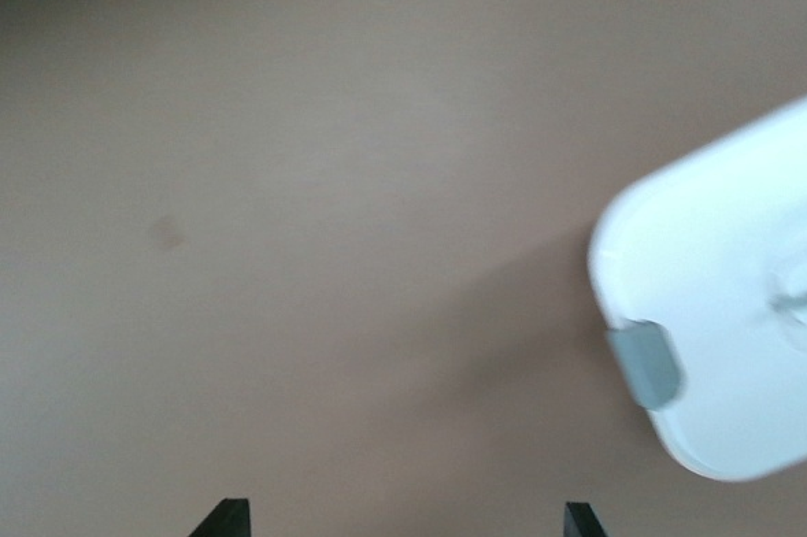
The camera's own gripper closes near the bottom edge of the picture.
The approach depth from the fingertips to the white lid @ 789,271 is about 0.192 metres.
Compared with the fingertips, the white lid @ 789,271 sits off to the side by 0.240 metres right.
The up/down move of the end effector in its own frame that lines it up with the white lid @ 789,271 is 0.073 metres up.
